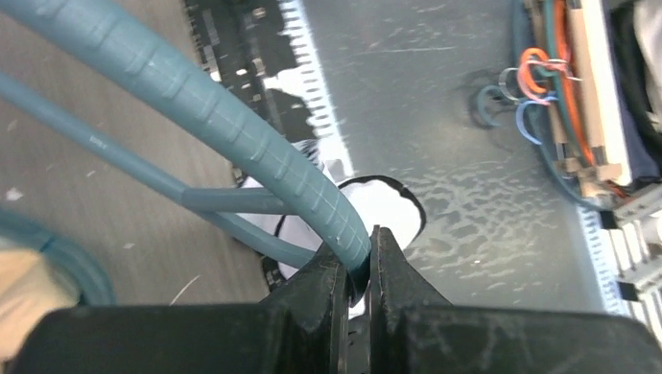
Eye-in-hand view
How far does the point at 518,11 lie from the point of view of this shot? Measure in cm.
58.8 cm
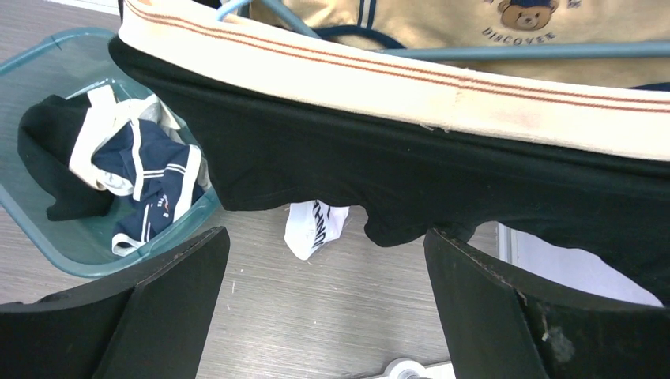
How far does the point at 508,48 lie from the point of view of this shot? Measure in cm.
16.5 cm
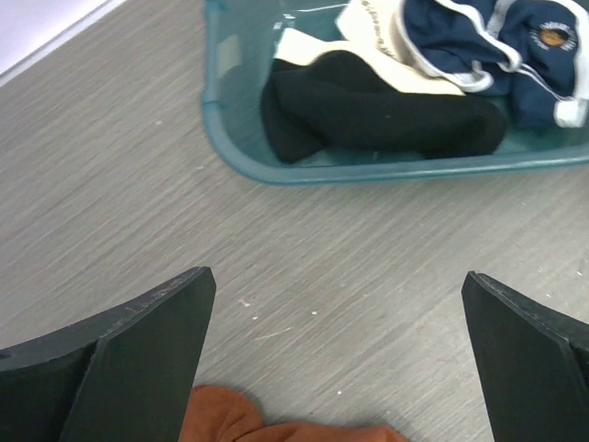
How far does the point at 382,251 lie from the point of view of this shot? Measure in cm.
39.7 cm
